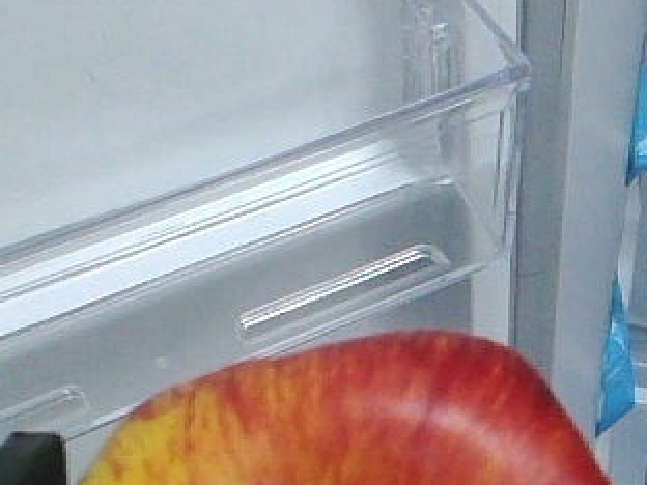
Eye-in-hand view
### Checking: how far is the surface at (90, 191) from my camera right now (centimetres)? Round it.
Roughly 39 centimetres.

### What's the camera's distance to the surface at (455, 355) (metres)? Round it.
0.10 metres or so.

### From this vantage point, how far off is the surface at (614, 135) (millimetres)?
That's 597 millimetres.

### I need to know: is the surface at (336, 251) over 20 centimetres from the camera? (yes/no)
yes

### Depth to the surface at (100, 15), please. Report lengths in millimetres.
I'd estimate 350 millimetres.

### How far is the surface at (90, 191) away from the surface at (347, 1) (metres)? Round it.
It's about 0.12 metres.

